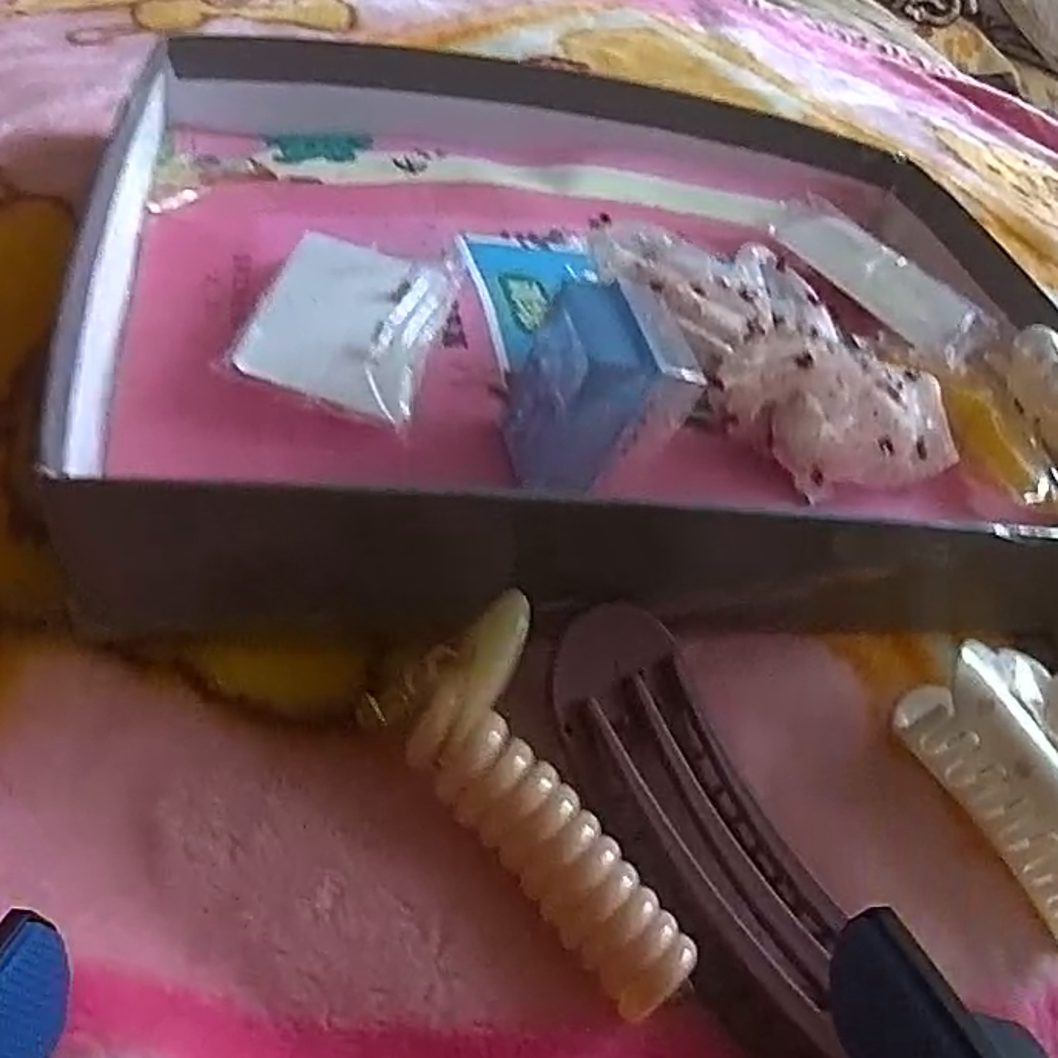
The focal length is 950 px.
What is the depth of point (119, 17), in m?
0.370
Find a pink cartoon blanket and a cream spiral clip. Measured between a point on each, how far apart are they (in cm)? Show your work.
Pink cartoon blanket: pixel (168, 918), depth ≈ 14.5 cm
Cream spiral clip: pixel (546, 833), depth ≈ 15.5 cm
Difference across the image ≈ 6.3 cm
Depth difference = 15.5 - 14.5 = 1.0 cm
Straight-line distance = sqrt(difference across the image^2 + depth difference^2) = sqrt(6.3^2 + 1.0^2) = 6.4 cm
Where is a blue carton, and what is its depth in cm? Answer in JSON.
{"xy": [593, 401], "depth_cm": 17.8}
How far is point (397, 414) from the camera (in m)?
0.199
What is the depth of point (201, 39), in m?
0.262
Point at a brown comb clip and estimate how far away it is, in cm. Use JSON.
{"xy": [716, 872], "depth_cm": 16.4}
